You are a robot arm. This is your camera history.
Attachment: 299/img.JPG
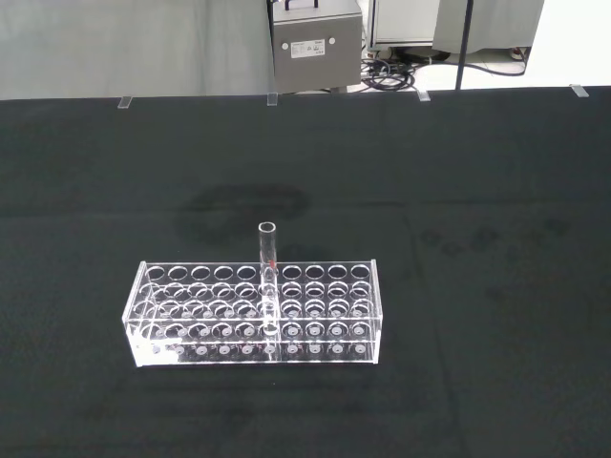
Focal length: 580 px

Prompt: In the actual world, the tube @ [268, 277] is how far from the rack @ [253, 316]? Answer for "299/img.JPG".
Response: Close to 5.4 cm.

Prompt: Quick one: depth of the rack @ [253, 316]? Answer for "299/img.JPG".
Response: Close to 59.8 cm.

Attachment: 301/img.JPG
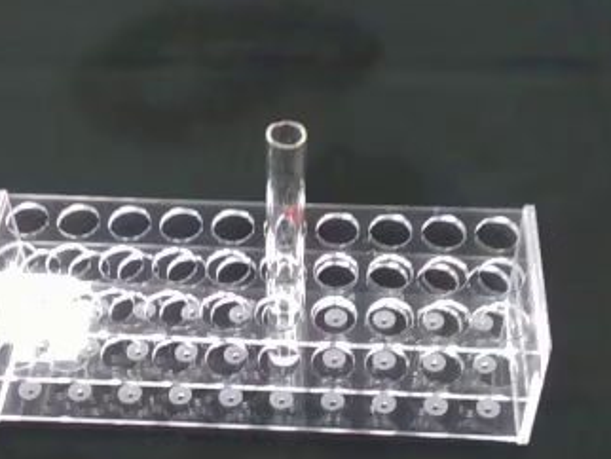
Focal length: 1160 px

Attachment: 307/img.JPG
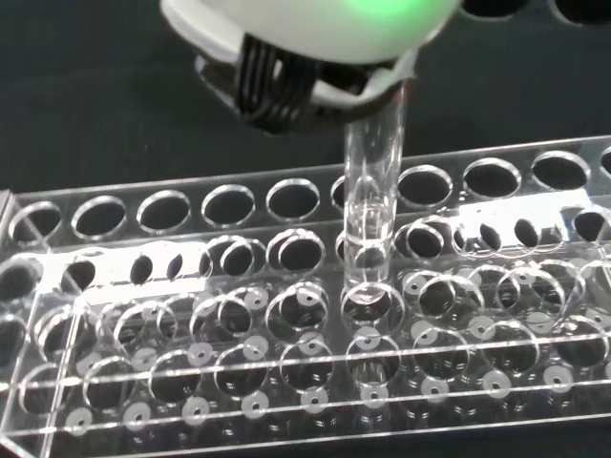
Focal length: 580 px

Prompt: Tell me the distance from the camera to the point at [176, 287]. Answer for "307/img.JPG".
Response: That's 22.1 cm.

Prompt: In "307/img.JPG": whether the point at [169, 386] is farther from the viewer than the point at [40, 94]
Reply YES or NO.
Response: NO

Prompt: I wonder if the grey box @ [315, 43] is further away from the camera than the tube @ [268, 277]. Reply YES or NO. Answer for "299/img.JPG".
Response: YES

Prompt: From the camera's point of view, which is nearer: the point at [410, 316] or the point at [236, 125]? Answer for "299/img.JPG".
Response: The point at [410, 316].

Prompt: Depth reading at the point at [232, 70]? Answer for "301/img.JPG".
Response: The camera is 70.3 cm from the point at [232, 70].

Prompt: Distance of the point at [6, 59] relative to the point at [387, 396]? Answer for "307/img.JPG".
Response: About 35.4 cm.

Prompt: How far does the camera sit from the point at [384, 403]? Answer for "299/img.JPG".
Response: 57.0 cm.

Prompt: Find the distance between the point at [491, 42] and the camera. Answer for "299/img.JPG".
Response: That's 229.6 cm.

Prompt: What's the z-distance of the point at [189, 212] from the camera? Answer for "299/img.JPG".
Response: Estimated at 79.6 cm.

